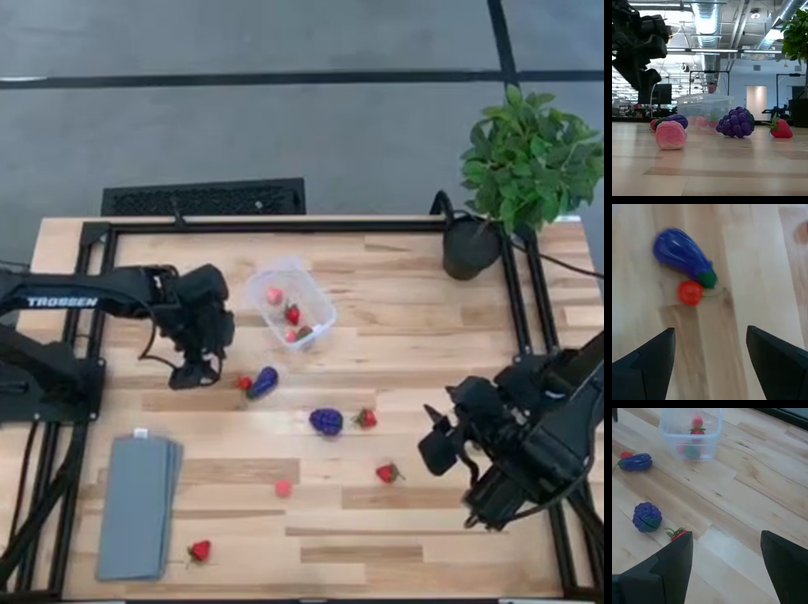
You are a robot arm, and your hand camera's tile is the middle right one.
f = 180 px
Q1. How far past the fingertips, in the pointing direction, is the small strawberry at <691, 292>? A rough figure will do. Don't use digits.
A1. Seven centimetres.

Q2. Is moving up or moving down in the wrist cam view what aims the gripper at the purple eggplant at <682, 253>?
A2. Up.

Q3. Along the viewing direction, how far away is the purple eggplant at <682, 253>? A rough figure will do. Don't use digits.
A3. Sixteen centimetres.

